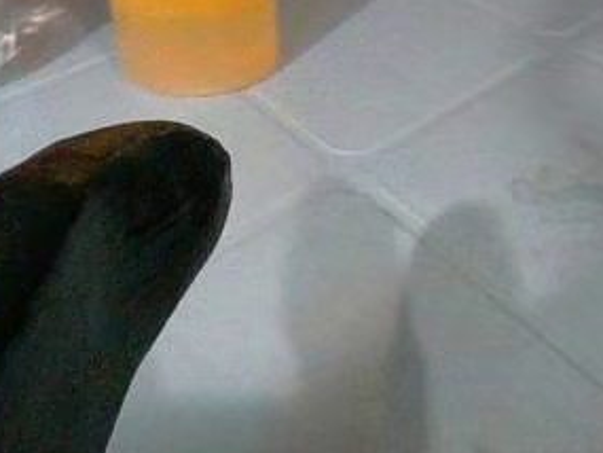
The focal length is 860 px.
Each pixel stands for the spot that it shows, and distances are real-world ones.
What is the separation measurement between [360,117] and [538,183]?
58 mm

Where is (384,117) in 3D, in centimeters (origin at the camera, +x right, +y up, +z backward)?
(2.4, 3.2, -24.8)

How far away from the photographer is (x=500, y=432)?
6.27 inches

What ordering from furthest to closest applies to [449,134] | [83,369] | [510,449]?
1. [449,134]
2. [510,449]
3. [83,369]

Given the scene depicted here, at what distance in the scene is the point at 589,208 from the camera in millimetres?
208

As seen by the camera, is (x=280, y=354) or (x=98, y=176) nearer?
(x=98, y=176)

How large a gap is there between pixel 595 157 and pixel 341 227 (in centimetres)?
7.4

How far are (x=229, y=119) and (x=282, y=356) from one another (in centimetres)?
9.7

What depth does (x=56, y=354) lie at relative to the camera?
0.07 m

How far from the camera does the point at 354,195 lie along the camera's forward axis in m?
0.22

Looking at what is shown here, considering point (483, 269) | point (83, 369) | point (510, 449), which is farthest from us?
point (483, 269)

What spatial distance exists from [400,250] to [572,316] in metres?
0.04

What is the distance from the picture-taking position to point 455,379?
0.17 metres

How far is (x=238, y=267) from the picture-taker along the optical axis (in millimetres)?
200

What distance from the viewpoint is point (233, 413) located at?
16.7cm

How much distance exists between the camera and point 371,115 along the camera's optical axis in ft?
0.82

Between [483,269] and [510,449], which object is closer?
[510,449]

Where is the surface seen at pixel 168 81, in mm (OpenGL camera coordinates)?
(-41, 45, -265)

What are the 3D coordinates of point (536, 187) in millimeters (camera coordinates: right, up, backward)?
(61, 10, -216)

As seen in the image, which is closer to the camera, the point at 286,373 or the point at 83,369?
the point at 83,369

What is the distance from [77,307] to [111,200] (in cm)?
1.1

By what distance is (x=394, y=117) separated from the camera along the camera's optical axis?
0.813ft

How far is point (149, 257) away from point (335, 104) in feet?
0.57
